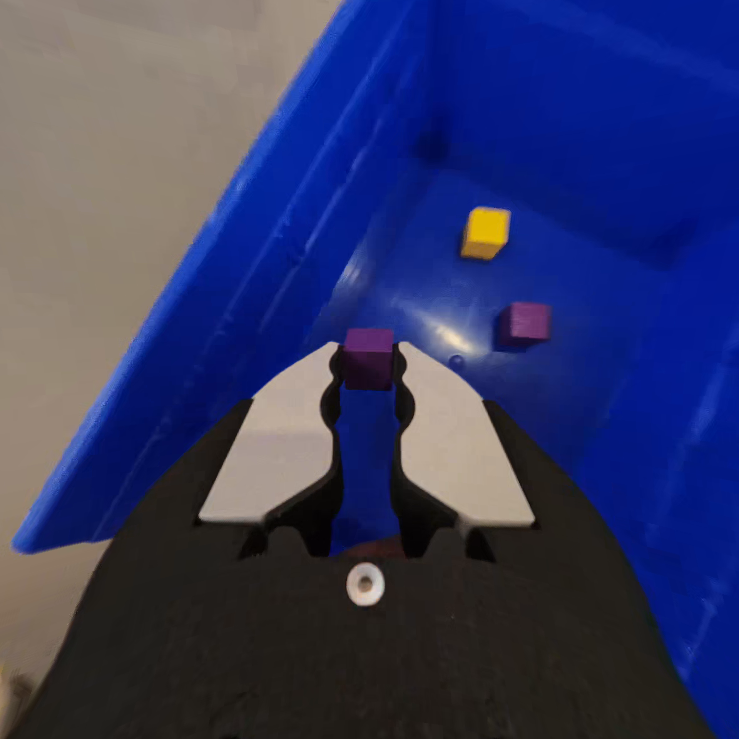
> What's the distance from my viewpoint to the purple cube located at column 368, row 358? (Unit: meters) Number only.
0.125
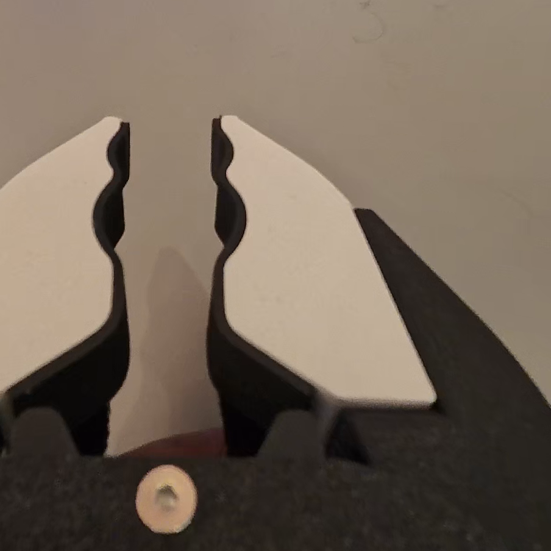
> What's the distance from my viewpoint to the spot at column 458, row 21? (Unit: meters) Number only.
0.240
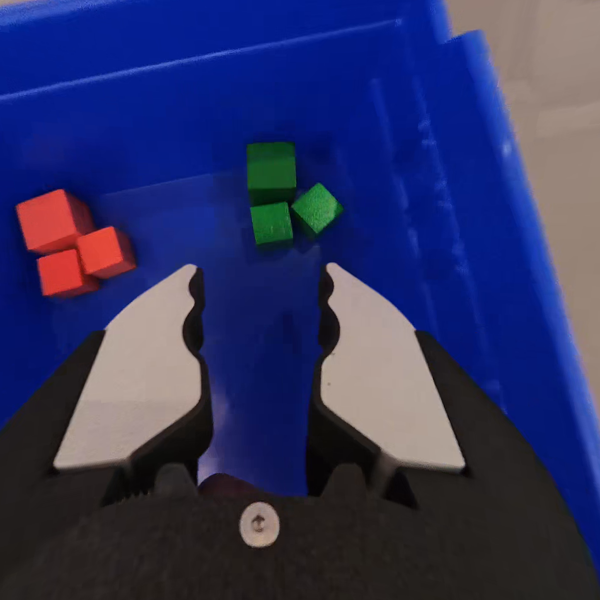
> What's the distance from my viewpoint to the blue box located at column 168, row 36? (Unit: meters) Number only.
0.111
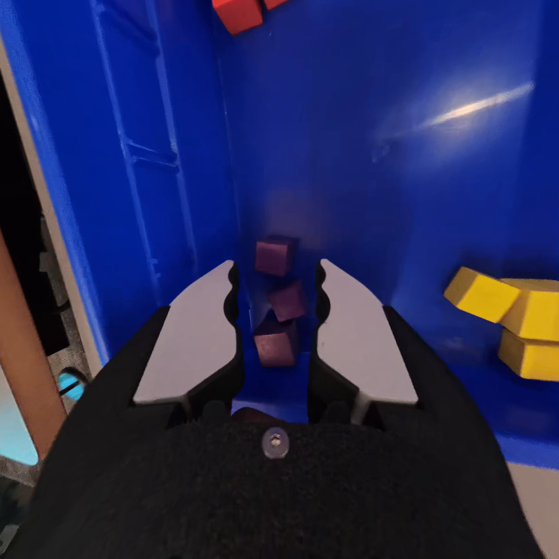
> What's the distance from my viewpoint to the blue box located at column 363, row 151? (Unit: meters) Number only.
0.135
